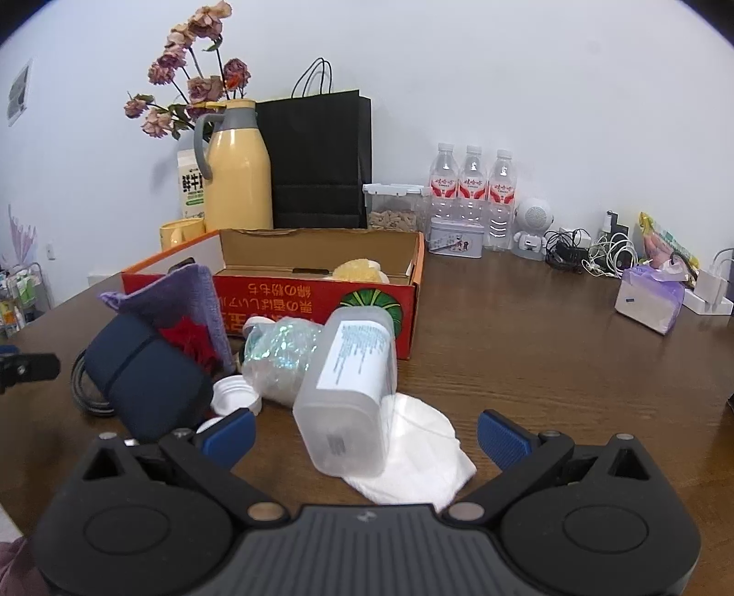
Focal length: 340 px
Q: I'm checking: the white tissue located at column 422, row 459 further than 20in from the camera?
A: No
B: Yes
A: A
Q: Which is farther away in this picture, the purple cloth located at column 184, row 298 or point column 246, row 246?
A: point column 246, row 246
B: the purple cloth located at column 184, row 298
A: A
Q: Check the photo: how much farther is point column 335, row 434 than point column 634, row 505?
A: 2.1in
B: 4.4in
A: B
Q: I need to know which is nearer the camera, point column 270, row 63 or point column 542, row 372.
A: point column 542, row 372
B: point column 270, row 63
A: A
